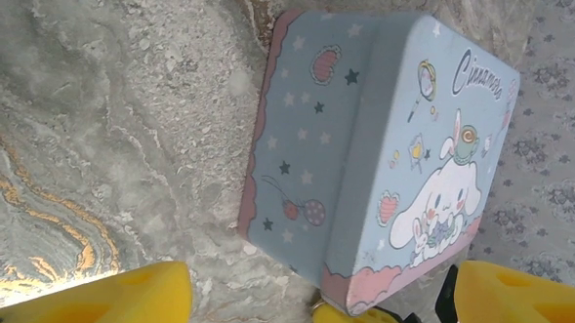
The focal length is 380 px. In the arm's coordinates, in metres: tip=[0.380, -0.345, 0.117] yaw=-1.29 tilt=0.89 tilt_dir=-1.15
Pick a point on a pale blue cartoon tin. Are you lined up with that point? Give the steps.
Pale blue cartoon tin: at (385, 111)
Where the gripper would land, going straight down: (133, 176)
Error right in the image: about 0.064 m
Error up in the image: about 0.025 m
Image right, in the arm's axes = (cos(yaw), sin(yaw)) = (cos(-1.29), sin(-1.29)) = (0.277, -0.961)
Image up, in the arm's axes = (-sin(yaw), cos(yaw)) = (0.961, 0.277)
Move = error right * image right + error up * image up = 0.064 * (0.277, -0.961) + 0.025 * (0.961, 0.277) = (0.042, -0.055) m
Target = tip + move = (0.380, -0.345) + (0.042, -0.055) = (0.422, -0.400) m
Distance to move = sqrt(0.042^2 + (-0.055)^2) = 0.069 m
Lined up (within 0.02 m)? 0.069 >= 0.02, so no
